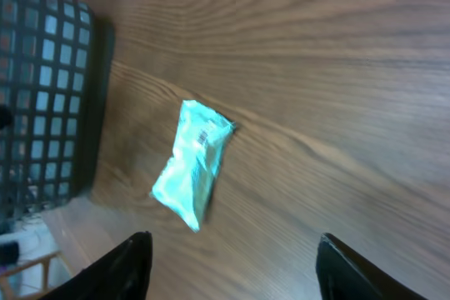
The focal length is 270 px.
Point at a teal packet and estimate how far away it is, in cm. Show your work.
Location: (184, 182)
Edge pixels: (175, 211), (210, 108)
Size in the image = sqrt((210 - 175)**2 + (211 - 108)**2) = 109 px
True size ~ 12.2 cm
Distance from the camera = focal length * true size / size in the image = 270 * 12.2 / 109 = 30.2 cm
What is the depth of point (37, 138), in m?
0.403
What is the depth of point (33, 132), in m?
0.396
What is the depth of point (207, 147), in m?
0.286
